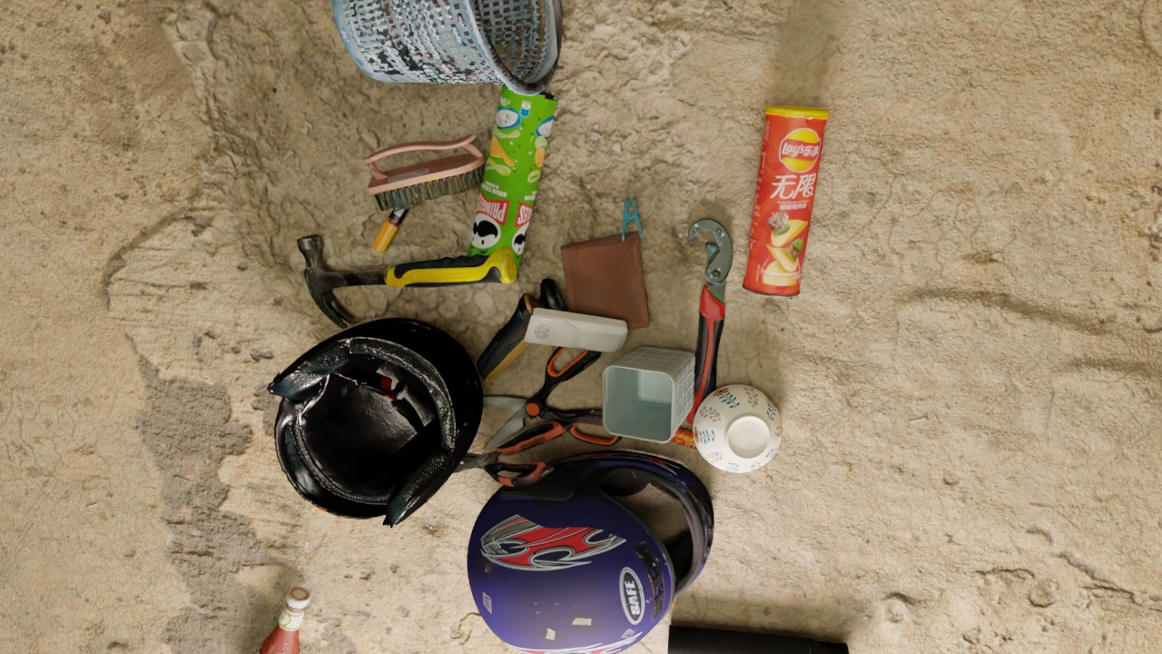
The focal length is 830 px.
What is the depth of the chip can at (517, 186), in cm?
101.7
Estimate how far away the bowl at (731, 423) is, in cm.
104.6
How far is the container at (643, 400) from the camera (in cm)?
103.3
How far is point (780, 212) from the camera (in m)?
0.932
